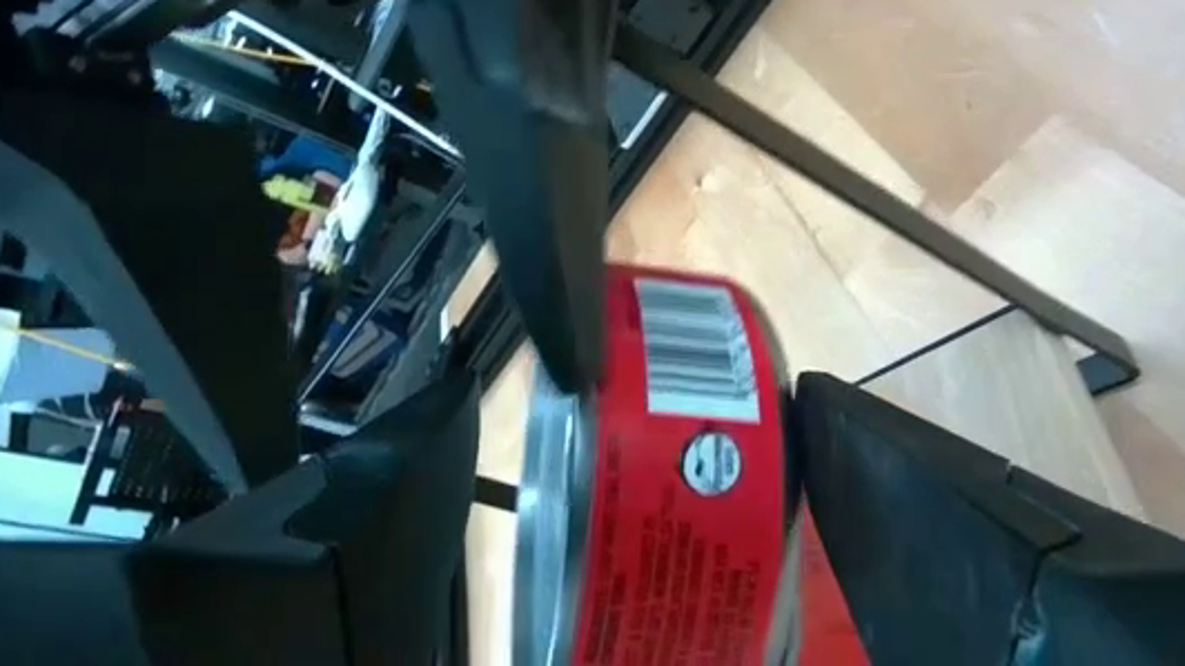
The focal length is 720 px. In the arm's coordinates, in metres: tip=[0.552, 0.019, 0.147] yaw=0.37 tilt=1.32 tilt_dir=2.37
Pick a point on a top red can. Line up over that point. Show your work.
Top red can: pixel (673, 488)
Spot straight below the gripper: (1172, 579)
Offset right in the image ≈ 0.008 m, ignoring height (the point only appears left of the landing spot because of the viewpoint)
Offset up in the image ≈ -0.018 m, ignoring height (the point only appears above the landing spot because of the viewpoint)
Image right, in the arm's axes = (cos(yaw), sin(yaw)) = (cos(0.37), sin(0.37)) = (0.932, 0.362)
Image up, in the arm's axes = (-sin(yaw), cos(yaw)) = (-0.362, 0.932)
Move = offset right × image right + offset up × image up = 0.008 × (0.932, 0.362) + (-0.018) × (-0.362, 0.932) = (0.014, -0.014) m
Target = tip + move = (0.552, 0.019) + (0.014, -0.014) = (0.566, 0.005) m
Length of the move = √(0.014² + (-0.014)²) = 0.01980 m
Lined up before moving (within 0.02 m)? 0.01980 < 0.02, so yes
